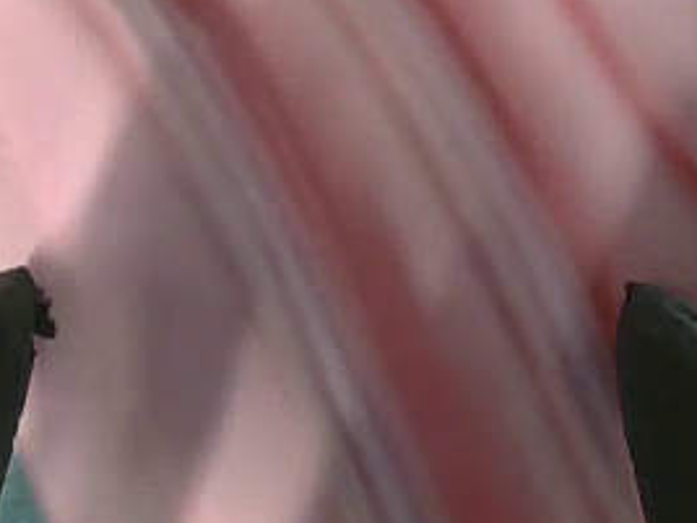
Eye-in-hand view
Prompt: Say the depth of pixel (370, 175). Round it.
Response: Approx. 6 inches

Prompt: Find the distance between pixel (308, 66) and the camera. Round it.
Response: Approx. 6 inches

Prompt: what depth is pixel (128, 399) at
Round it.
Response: Approx. 6 inches

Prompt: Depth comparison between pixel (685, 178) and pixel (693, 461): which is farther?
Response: Pixel (685, 178)

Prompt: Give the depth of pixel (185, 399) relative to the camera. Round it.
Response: Approx. 6 inches

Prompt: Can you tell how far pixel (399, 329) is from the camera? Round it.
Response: Approx. 6 inches

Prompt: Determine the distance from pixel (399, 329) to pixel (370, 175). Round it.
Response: Approx. 1 inch

